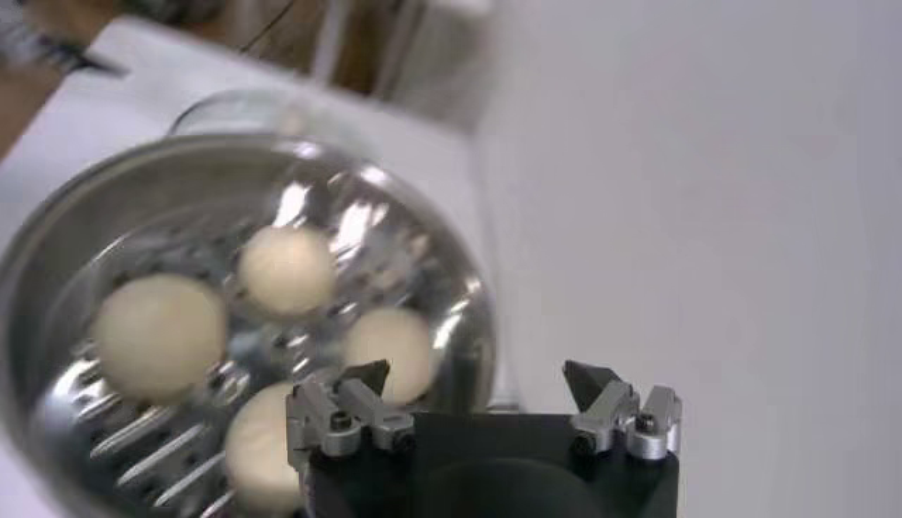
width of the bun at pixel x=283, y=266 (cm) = 7.2
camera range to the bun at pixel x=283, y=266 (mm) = 347
